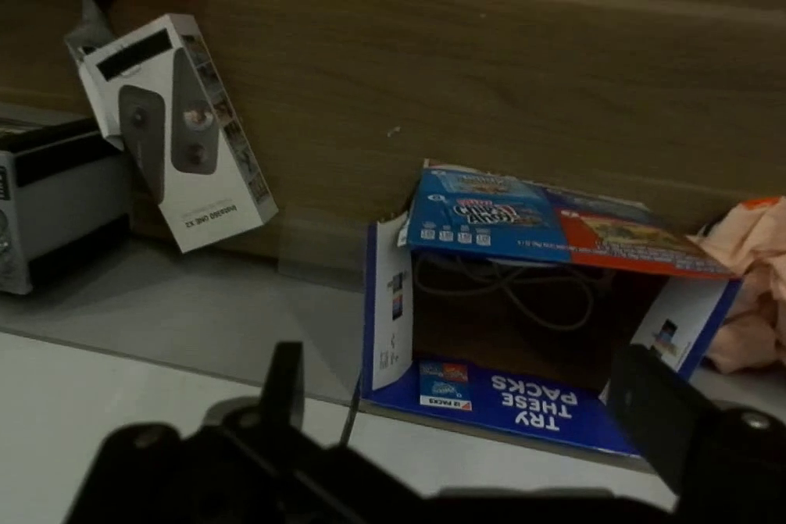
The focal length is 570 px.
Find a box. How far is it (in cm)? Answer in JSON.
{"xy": [468, 365], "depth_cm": 56.0}
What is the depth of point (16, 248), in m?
0.533
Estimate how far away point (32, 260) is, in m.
0.554
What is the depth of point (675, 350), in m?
0.455
